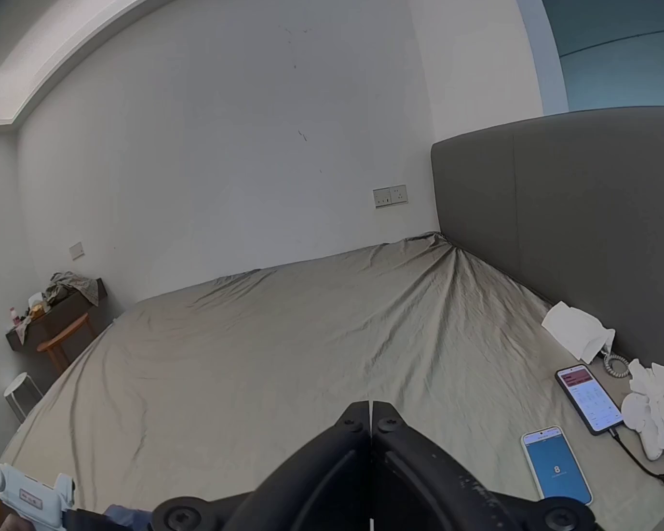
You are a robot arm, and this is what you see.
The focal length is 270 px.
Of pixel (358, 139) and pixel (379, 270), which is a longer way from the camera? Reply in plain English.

Pixel (358, 139), by depth.

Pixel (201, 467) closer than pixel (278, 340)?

yes

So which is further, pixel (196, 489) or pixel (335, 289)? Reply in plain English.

The more distant is pixel (335, 289).

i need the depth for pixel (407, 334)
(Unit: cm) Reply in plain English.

Its depth is about 65.3 centimeters.

